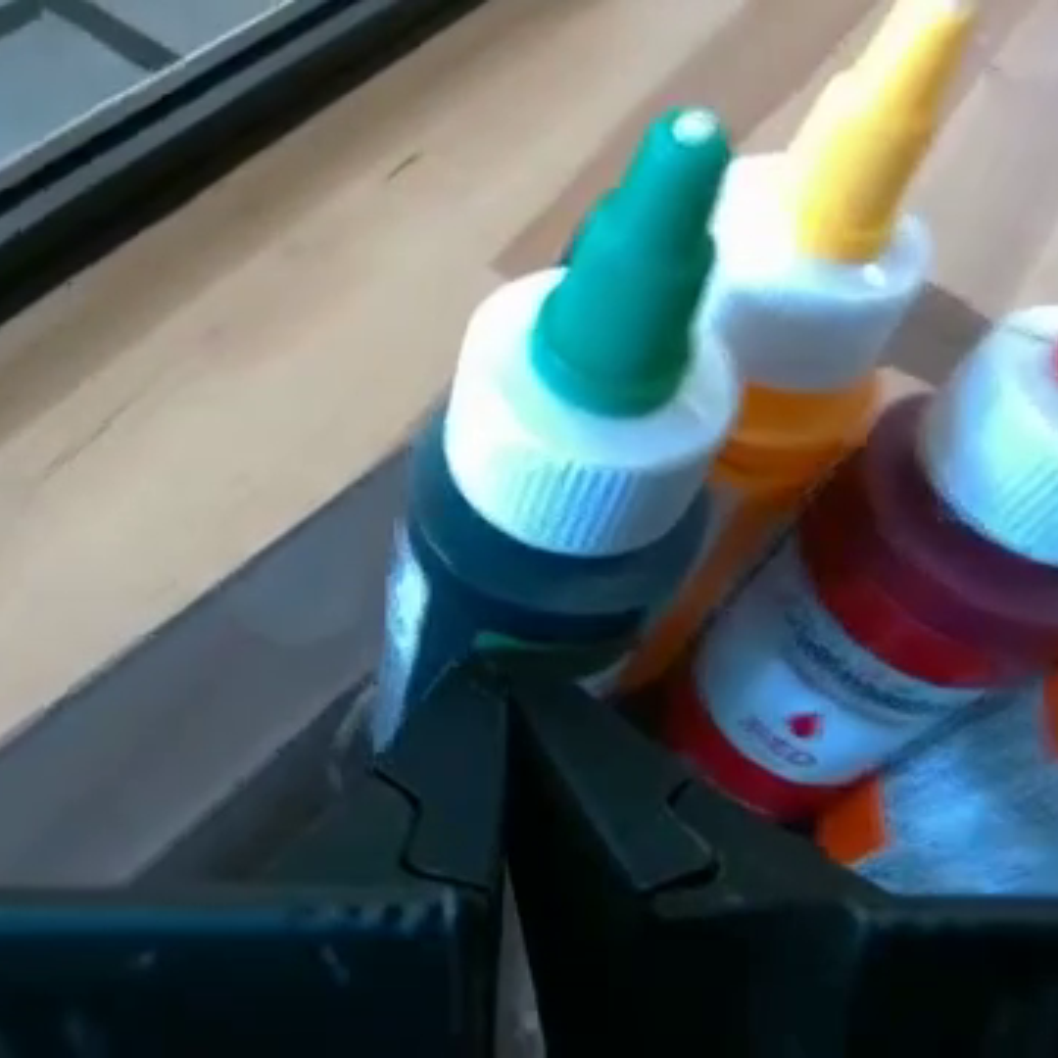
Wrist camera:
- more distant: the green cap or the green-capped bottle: green-capped bottle
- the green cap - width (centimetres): 1.2
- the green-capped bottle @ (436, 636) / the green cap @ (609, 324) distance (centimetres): 4.5
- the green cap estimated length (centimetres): 2.6
